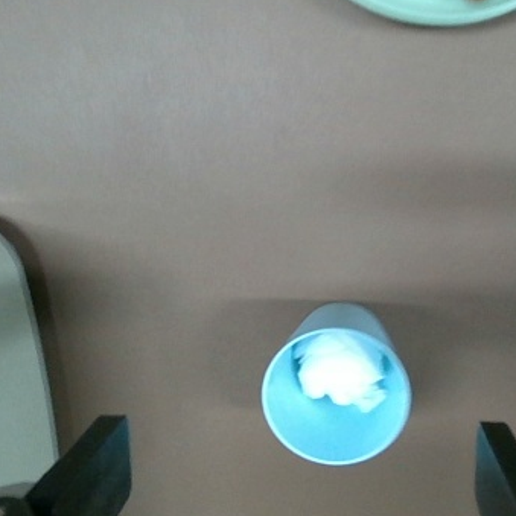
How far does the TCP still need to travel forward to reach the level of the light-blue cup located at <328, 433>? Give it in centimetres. 16.9 centimetres forward.
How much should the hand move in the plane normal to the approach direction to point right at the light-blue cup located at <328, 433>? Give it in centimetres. 0.2 centimetres right; 6.9 centimetres down.
